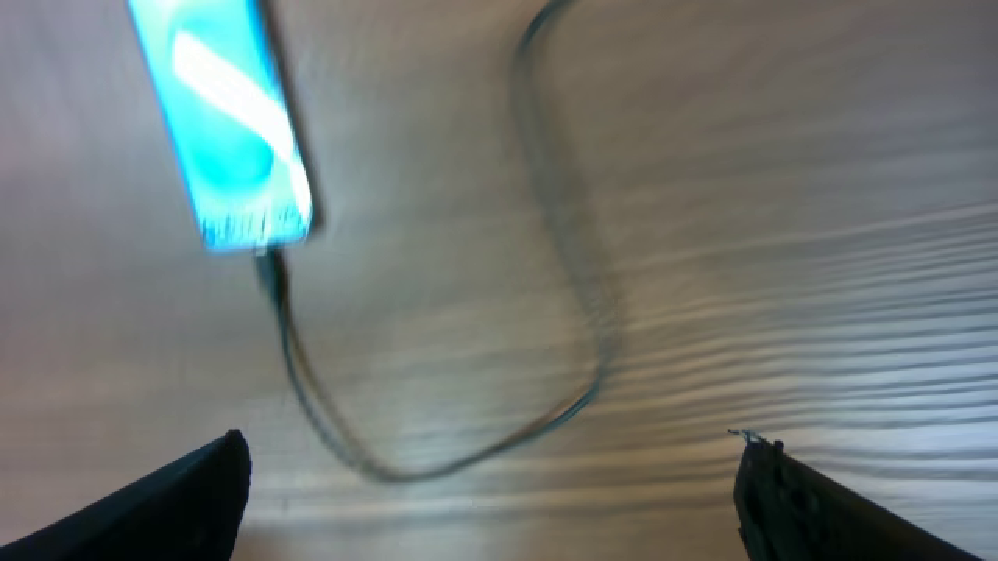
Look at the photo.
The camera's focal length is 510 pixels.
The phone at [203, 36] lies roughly 10 inches from the fingertips.
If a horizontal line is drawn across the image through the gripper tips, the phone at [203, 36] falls above it.
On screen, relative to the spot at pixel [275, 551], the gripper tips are higher.
